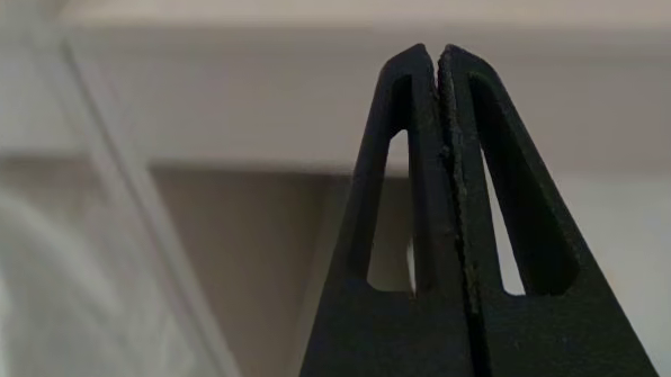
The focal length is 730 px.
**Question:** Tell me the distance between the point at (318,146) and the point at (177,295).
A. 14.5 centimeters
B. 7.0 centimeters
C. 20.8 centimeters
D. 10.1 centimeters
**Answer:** C

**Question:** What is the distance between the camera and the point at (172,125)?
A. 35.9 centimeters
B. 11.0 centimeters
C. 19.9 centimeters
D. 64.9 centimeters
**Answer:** A

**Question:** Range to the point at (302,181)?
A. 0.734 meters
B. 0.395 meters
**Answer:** A

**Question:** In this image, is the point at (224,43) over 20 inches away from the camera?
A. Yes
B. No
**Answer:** B

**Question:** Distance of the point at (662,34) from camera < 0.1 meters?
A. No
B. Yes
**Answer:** A

